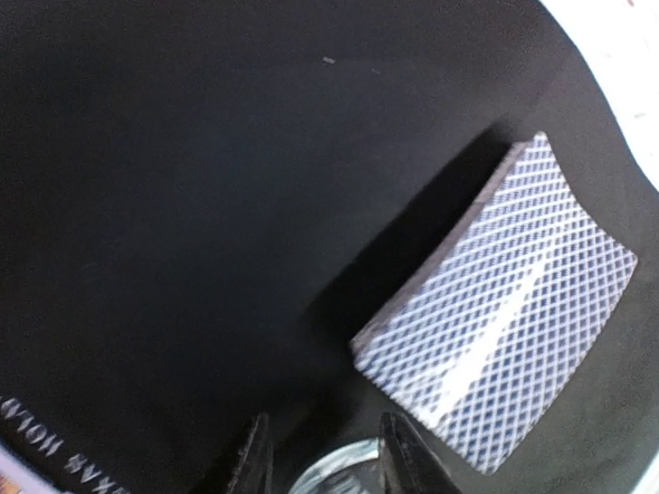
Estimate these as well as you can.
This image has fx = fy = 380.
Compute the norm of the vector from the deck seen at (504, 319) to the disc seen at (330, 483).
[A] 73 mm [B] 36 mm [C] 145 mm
A

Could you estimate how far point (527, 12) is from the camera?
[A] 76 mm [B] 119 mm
B

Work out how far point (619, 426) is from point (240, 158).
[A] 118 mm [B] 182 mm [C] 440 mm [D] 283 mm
B

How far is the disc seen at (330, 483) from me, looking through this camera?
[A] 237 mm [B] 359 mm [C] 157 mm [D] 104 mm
D

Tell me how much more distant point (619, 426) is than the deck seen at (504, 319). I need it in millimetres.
21 mm

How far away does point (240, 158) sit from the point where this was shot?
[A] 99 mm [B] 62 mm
A

